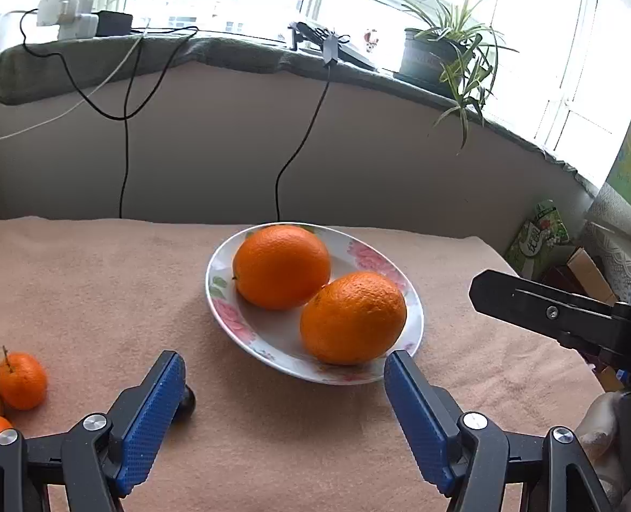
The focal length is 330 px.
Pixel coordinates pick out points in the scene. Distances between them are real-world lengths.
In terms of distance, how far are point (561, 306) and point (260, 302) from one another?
19.4 cm

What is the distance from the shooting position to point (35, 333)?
0.18 m

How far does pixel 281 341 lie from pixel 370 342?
71 millimetres

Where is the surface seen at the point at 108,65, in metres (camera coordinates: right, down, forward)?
(-0.256, -0.249, 0.308)

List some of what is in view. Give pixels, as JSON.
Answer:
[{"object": "floral plate", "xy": [410, 297]}]

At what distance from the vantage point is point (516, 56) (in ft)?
4.16

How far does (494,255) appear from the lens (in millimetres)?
481

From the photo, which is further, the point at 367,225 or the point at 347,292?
the point at 367,225

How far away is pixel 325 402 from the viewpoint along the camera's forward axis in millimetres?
212

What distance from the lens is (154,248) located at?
289 mm

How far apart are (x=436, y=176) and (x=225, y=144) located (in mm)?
391

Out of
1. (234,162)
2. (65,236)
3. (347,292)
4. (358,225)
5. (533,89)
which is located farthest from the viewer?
(533,89)

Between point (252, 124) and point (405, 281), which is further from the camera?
point (252, 124)

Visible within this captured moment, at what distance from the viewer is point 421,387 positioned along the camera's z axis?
0.291ft

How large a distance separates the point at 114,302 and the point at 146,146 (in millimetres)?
258

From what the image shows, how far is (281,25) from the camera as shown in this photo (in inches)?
39.73

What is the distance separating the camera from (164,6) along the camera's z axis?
825 mm

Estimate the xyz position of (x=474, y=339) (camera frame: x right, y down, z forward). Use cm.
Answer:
(16.5, 8.4, 30.7)
